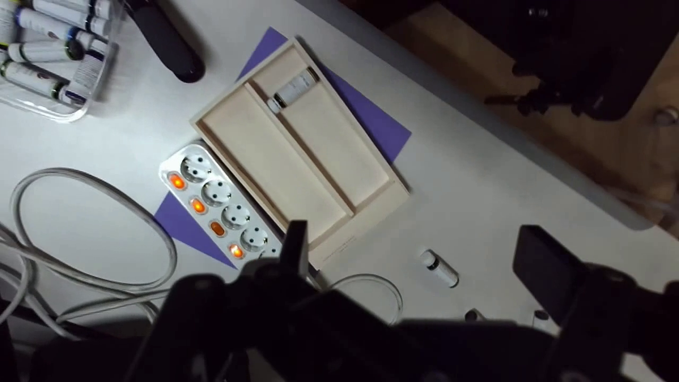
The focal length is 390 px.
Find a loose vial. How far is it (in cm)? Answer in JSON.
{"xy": [440, 269], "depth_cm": 67.1}
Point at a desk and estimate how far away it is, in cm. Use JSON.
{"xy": [451, 191], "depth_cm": 65.4}
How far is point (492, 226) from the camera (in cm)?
68.9
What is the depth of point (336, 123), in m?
0.58
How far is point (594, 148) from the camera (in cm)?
152.0
